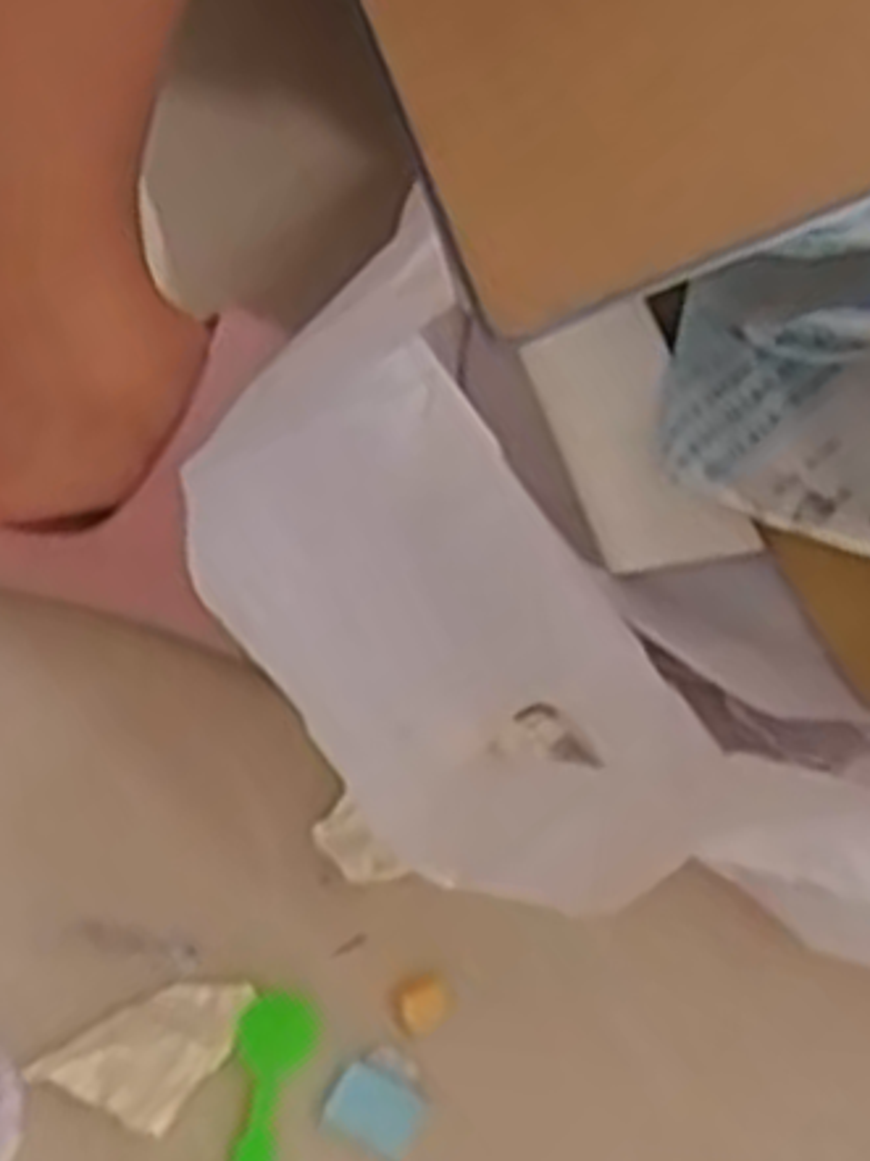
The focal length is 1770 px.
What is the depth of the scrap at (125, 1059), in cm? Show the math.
Opposite edges: (74, 1097), (254, 987)
True size ≈ 5.4 cm
Size in pixels = sqrt((254 - 74)^2 + (1097 - 987)^2) = 211 px
Depth = focal length * true size / size in pixels = 1770 * 5.4 / 211 = 45.3 cm
